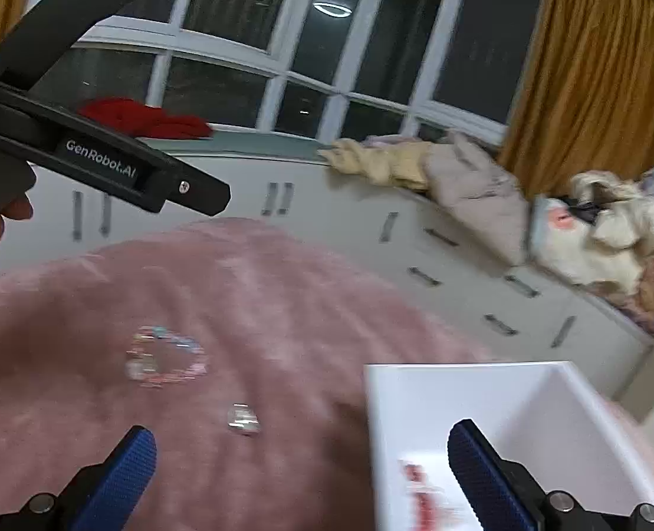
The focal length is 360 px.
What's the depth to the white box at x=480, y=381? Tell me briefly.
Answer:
Approximately 27 centimetres.
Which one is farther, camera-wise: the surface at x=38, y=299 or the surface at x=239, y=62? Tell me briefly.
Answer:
The surface at x=239, y=62 is farther.
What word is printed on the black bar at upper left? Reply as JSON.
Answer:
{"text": "GenRobot."}
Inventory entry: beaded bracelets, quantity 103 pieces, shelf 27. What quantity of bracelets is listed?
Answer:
The entry lists 103 pieces.
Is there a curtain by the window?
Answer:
Yes, a curtain hangs at the right side of the window.
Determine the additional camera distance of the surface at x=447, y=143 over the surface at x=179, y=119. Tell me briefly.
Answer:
That's about 33 centimetres.
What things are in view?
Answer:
Pink bedding, beaded bracelet, small shiny object, white box, cabinets, window, curtain, piled fabrics, gripper.
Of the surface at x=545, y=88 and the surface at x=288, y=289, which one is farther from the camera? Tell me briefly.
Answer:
Probably the surface at x=545, y=88.
